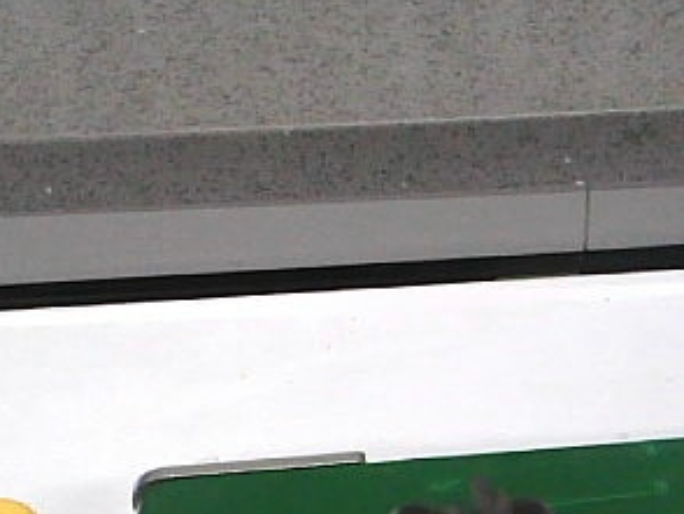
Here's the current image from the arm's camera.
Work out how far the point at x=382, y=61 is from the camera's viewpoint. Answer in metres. 0.579m
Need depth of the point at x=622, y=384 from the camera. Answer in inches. 20.0in
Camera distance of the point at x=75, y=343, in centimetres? 57.6cm
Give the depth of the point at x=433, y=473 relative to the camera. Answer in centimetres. 38.9cm
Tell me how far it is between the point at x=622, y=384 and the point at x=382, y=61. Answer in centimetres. 20.2cm
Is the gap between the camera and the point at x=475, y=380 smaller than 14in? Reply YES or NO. NO
